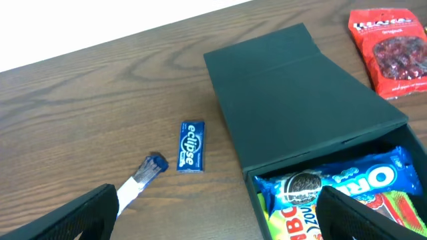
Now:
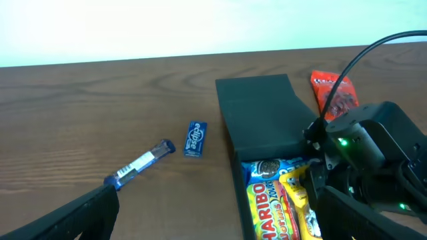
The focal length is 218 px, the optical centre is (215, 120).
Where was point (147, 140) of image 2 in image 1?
[131, 156]
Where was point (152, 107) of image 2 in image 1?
[130, 109]
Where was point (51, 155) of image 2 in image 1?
[18, 195]
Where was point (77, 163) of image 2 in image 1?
[50, 202]
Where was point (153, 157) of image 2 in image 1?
[139, 185]
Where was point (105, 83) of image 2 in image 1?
[68, 85]
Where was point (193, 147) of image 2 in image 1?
[190, 163]
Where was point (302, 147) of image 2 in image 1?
[350, 146]
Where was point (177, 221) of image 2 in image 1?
out of view
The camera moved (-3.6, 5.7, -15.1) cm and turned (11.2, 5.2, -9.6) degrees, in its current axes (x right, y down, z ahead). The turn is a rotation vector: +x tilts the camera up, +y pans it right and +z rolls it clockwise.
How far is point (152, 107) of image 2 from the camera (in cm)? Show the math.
Match in image 1: (130, 109)
Lens distortion: small
Without the rotation = (130, 109) rotated by (-11.2, -5.2, 9.6) degrees = (106, 136)
Shift in x = 106 - 152 = -46 px
Pixels from centre = 106 - 215 = -109 px
Depth = (focal length × move right - pixels from centre × move ahead) / shift = (218 × (-3.6) - (-109) × (-15.1)) / (-46) = (-784.8 - 1645.9) / (-46) = -2430.7 / (-46) = 52.8 cm
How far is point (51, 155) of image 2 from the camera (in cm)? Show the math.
Match in image 1: (18, 195)
Lens distortion: small
Without the rotation = (18, 195) rotated by (-11.2, -5.2, 9.6) degrees = (-56, 213)
Shift in x = -56 - 51 = -107 px
Pixels from centre = -56 - 215 = -271 px
Depth = (focal length × move right - pixels from centre × move ahead) / shift = (218 × (-3.6) - (-271) × (-15.1)) / (-107) = (-784.8 - 4092.1) / (-107) = -4876.9 / (-107) = 45.6 cm
